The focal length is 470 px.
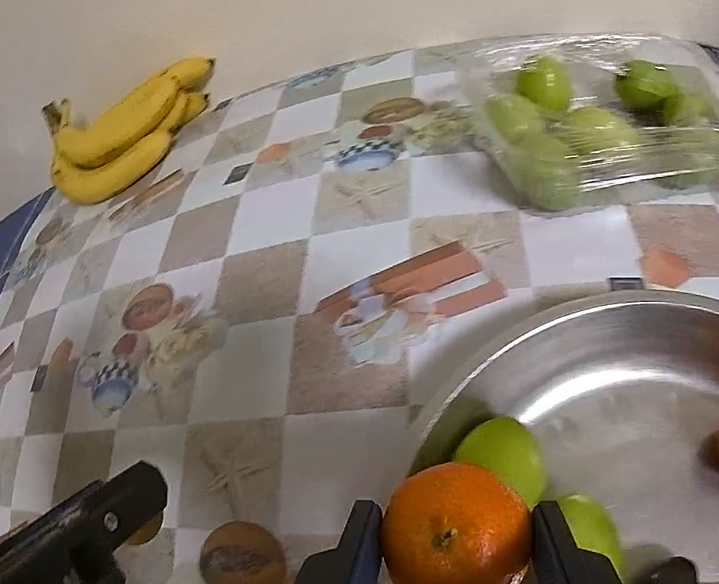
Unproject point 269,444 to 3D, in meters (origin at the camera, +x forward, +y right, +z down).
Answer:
(0.234, -0.049, 0.077)

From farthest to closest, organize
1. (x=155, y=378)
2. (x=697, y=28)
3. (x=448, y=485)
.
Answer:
(x=697, y=28)
(x=155, y=378)
(x=448, y=485)

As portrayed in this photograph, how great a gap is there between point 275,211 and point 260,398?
14.6 cm

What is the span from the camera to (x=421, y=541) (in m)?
0.096

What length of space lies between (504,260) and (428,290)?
0.151 feet

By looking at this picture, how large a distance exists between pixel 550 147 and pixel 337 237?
0.463ft

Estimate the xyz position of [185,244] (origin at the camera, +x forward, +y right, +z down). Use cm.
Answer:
(35.6, -13.9, -4.2)

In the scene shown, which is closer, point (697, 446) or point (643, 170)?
point (697, 446)

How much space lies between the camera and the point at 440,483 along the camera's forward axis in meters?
0.105

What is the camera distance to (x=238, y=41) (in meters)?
0.450

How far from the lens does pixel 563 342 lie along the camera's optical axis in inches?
7.55

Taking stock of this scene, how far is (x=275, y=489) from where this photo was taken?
218mm

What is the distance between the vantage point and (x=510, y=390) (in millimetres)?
193

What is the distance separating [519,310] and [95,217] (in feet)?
1.472

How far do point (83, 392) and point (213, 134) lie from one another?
0.280 metres

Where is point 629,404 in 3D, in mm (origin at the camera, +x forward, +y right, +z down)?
(184, 122, 48)

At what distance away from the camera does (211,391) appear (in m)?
0.266

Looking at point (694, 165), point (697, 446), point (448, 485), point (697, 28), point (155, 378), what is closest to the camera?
point (448, 485)

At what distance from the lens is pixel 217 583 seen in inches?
7.77

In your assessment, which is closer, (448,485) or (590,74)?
(448,485)

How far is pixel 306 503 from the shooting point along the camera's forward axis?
8.23 inches

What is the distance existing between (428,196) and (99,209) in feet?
1.231

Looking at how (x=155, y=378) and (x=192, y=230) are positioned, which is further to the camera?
(x=192, y=230)
